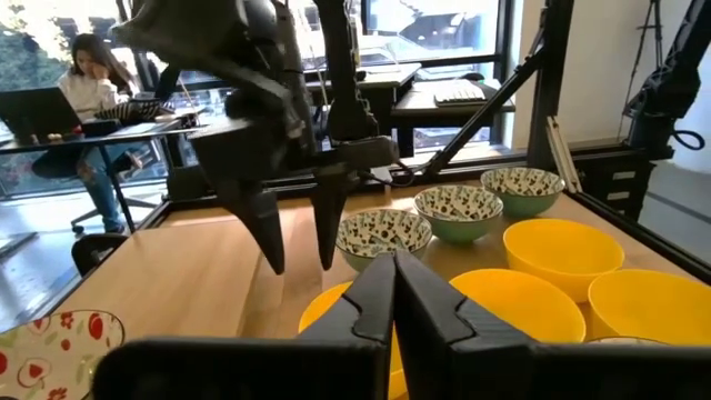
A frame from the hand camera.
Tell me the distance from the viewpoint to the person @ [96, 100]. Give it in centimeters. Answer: around 207.0 cm
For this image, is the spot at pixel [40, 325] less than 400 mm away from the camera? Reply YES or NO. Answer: YES
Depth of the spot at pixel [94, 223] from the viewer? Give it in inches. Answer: around 98.3 in
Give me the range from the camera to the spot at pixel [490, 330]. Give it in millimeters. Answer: around 60 mm
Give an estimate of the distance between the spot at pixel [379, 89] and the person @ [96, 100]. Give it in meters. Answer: around 1.880 m
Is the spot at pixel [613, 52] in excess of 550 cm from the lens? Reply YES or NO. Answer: NO
